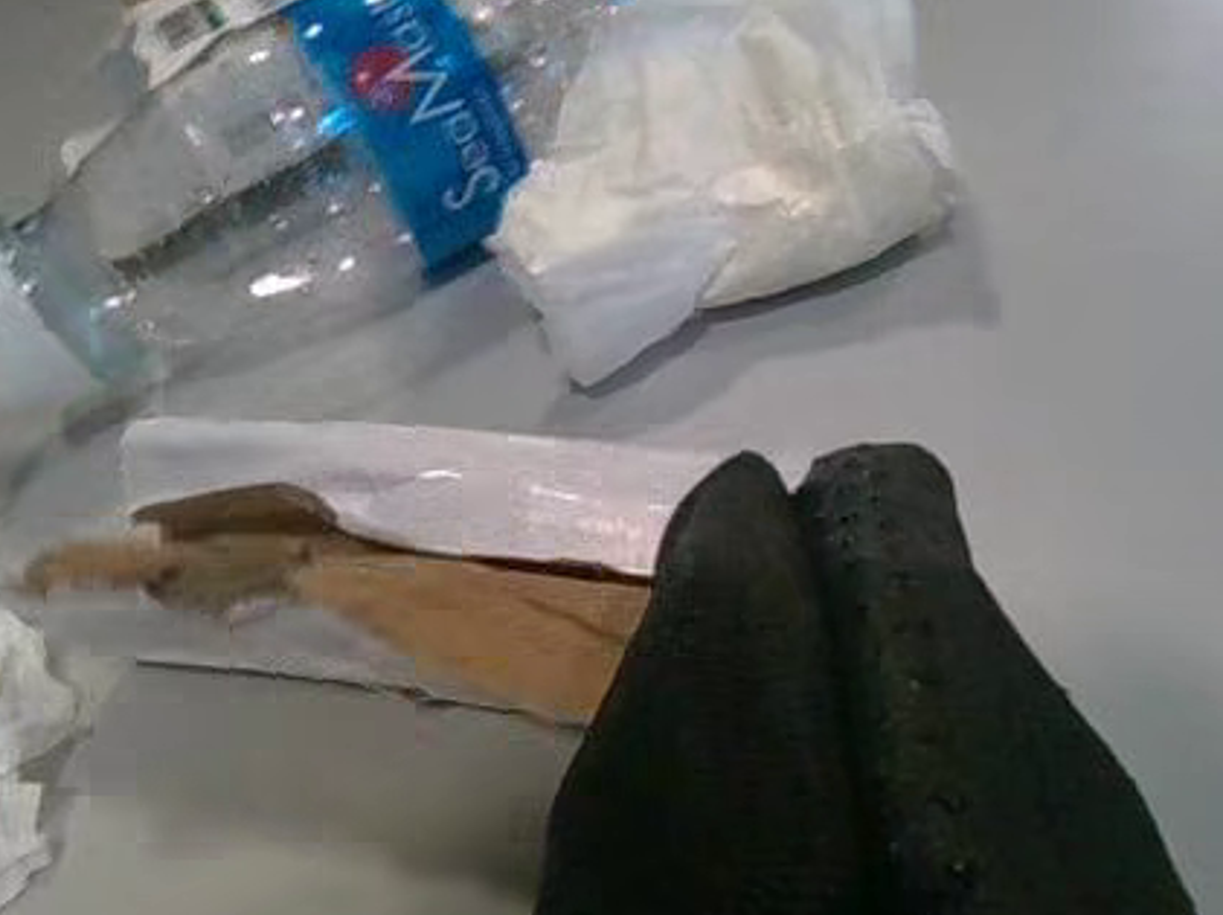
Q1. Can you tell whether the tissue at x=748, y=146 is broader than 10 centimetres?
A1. Nope

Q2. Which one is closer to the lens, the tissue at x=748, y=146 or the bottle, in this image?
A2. The tissue

